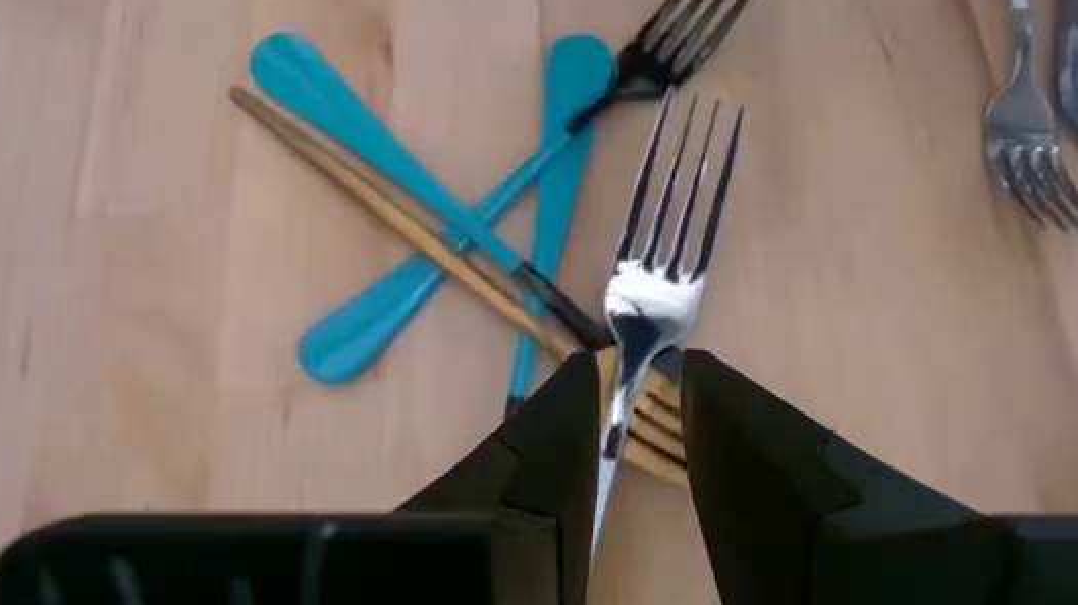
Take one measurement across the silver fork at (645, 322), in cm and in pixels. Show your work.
True size ≈ 2.2 cm
Edge pixels: (605, 312), (686, 333)
Size in the image = √((686 - 605)² + (333 - 312)²) = 84 px
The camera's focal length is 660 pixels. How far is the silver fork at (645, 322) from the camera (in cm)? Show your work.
Depth = focal length × true size / size in the image = 660 × 2.2 / 84 = 17.3 cm
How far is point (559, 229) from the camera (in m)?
0.184
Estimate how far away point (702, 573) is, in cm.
16.0
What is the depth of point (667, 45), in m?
0.202
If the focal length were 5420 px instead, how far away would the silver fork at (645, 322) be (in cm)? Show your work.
Depth = focal length × true size / size in the image = 5420 × 2.2 / 84 = 142.0 cm
